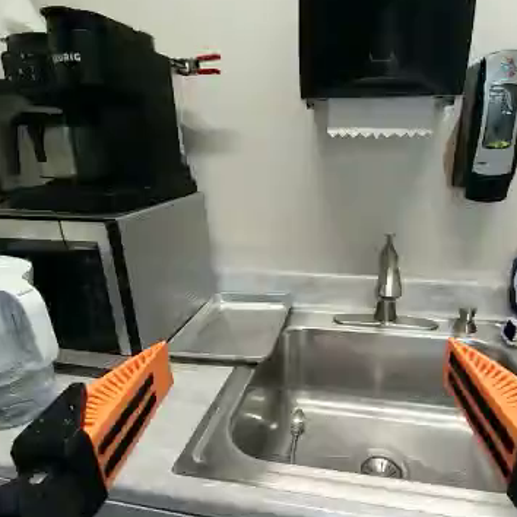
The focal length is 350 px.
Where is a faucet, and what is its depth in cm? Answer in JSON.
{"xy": [390, 288], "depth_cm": 63.0}
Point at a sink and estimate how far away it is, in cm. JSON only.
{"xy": [305, 475], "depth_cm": 48.2}
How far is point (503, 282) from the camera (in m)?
0.893
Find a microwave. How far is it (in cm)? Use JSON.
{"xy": [164, 270], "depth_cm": 73.2}
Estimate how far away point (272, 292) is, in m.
0.995
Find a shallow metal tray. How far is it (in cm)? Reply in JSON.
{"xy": [234, 332], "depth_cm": 83.7}
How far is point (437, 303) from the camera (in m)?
0.927
